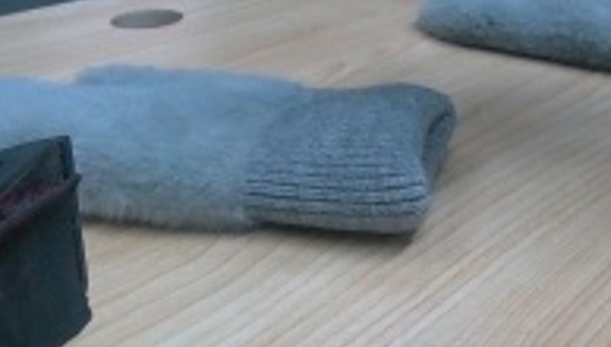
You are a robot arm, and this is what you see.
Question: How far is the point at (559, 140) from me, looking through this camera? Use millimeters.
Answer: 299 mm.

Question: Taking 100 mm as the threshold, is the point at (530, 99) beyond it from the camera?
Answer: Yes.

Question: Along the viewing direction, how far away is the point at (370, 115)? Use millimeters.
Answer: 238 mm.

Question: Now determine: the point at (464, 190) or the point at (499, 339), which is farther from the camera?
Answer: The point at (464, 190).

Question: how far away is the point at (388, 250) from the camera in this shot
Use millimeters.
Answer: 231 mm.

Question: How far is the point at (464, 48) from me, looking through this camera? Use millimeters.
Answer: 412 mm.

